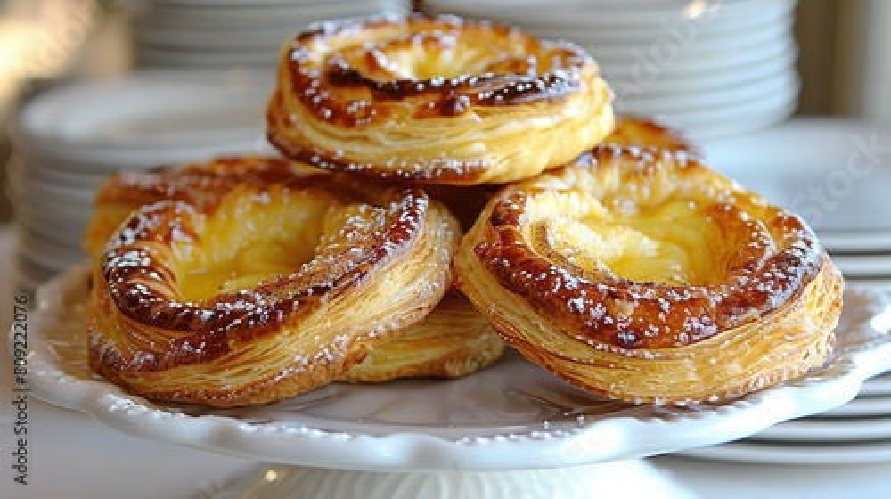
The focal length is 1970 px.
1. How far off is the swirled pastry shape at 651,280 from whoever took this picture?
53.3 cm.
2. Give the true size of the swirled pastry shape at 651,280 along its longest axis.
10.0 cm.
